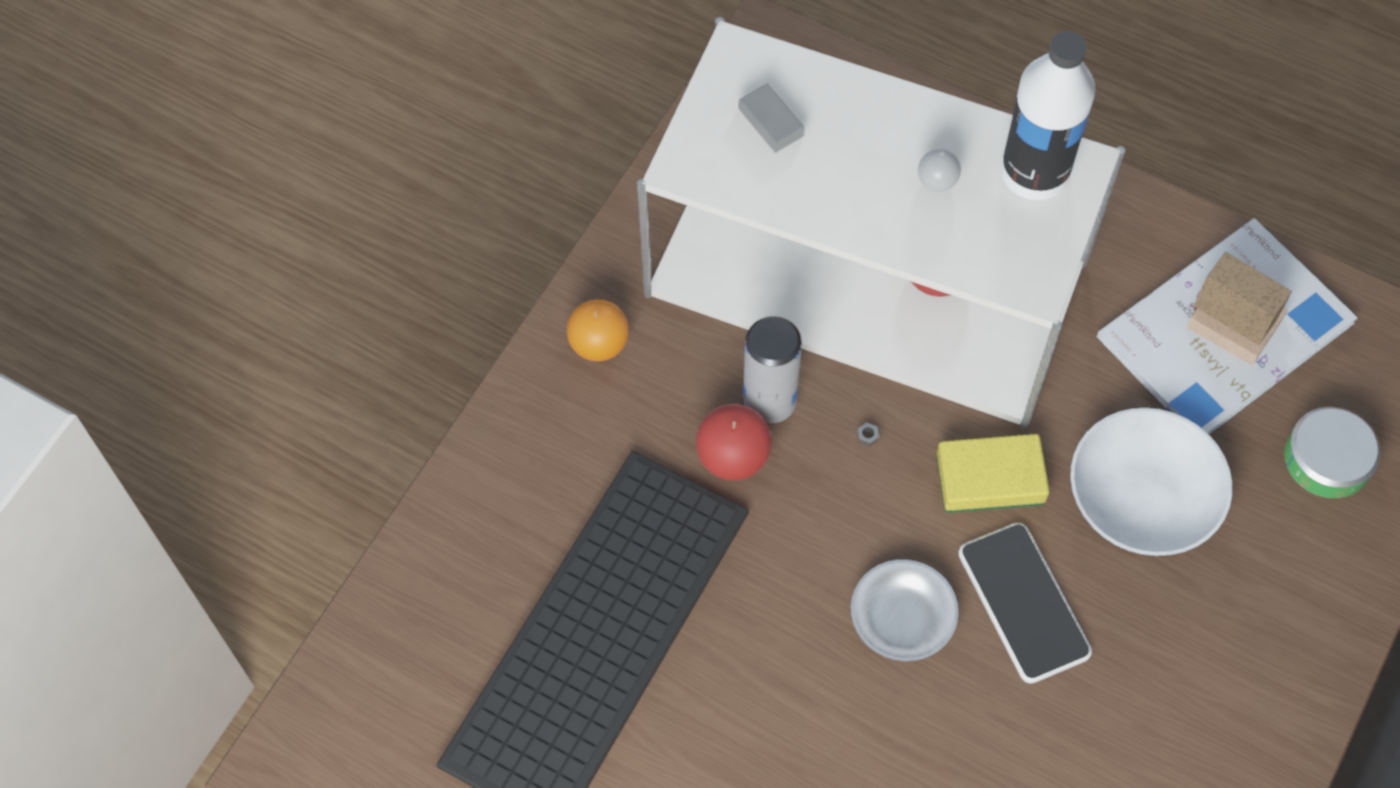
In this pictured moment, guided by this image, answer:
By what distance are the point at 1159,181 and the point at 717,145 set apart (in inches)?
20.42

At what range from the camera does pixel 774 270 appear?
2.075m

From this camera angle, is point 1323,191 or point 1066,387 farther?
point 1323,191

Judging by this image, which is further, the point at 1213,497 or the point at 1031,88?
the point at 1213,497

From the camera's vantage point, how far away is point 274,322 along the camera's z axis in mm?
3049

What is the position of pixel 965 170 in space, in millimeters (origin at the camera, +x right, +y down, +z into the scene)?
(246, -207, 1888)

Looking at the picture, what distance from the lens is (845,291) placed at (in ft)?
6.773

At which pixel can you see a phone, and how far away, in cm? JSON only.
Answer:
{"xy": [1025, 602], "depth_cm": 192.0}

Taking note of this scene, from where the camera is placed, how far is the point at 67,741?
2.339 m

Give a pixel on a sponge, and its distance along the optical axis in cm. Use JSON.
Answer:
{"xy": [992, 473], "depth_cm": 195.5}

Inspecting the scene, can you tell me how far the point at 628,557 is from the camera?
193.3cm

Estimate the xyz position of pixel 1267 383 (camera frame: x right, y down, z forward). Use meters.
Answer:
(0.561, -0.010, 2.015)

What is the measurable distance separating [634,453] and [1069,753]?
0.499 m

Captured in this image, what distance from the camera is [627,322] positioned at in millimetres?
2026

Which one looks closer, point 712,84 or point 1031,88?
point 1031,88

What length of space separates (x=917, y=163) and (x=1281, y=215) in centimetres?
140.9

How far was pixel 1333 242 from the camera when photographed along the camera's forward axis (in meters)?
3.098

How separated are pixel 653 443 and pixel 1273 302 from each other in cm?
61.5

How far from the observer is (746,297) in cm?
206.2
